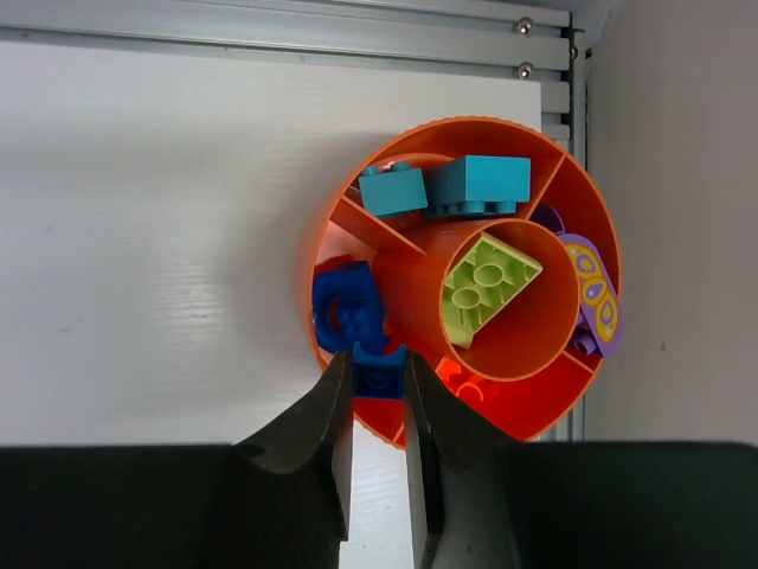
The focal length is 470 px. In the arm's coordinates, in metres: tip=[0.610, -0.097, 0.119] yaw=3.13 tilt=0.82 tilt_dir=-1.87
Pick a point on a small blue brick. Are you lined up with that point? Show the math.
Small blue brick: pixel (379, 377)
Spot straight below the gripper: (378, 358)
Error right in the picture ≈ -0.004 m
Error up in the picture ≈ -0.003 m
Picture right, in the arm's axes = (cos(yaw), sin(yaw)) = (cos(3.13), sin(3.13)) = (-1.000, 0.012)
Picture up, in the arm's axes = (-sin(yaw), cos(yaw)) = (-0.012, -1.000)
Move = error right × picture right + error up × picture up = -0.004 × (-1.000, 0.012) + (-0.003) × (-0.012, -1.000) = (0.004, 0.003) m
New position = tip + move = (0.610, -0.097) + (0.004, 0.003) = (0.614, -0.094) m
Distance to move = √(0.004² + 0.003²) = 0.005 m
Lined up (within 0.02 m)? 0.005 < 0.02, so yes
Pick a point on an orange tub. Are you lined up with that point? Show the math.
Orange tub: pixel (539, 397)
Spot straight below the gripper: (378, 358)
Error right in the picture ≈ 0.095 m
Error up in the picture ≈ -0.037 m
Picture right, in the arm's axes = (cos(yaw), sin(yaw)) = (cos(3.13), sin(3.13)) = (-1.000, 0.012)
Picture up, in the arm's axes = (-sin(yaw), cos(yaw)) = (-0.012, -1.000)
Move = error right × picture right + error up × picture up = 0.095 × (-1.000, 0.012) + (-0.037) × (-0.012, -1.000) = (-0.095, 0.038) m
New position = tip + move = (0.610, -0.097) + (-0.095, 0.038) = (0.515, -0.059) m
Distance to move = √((-0.095)² + 0.038²) = 0.102 m
Lined up (within 0.02 m)? 0.102 ≥ 0.02, so no
